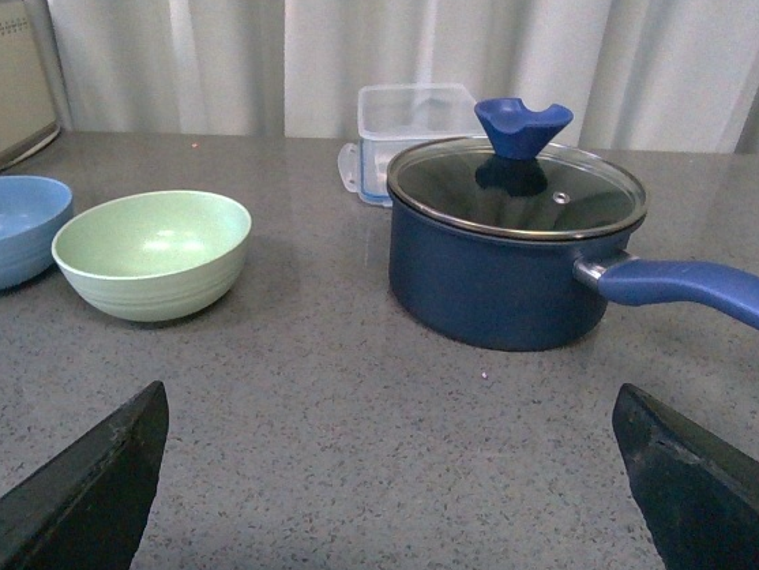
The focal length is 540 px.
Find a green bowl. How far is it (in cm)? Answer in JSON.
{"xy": [154, 255], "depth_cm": 44.1}
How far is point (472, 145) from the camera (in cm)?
43.4
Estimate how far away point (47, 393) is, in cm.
32.6
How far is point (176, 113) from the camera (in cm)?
78.5
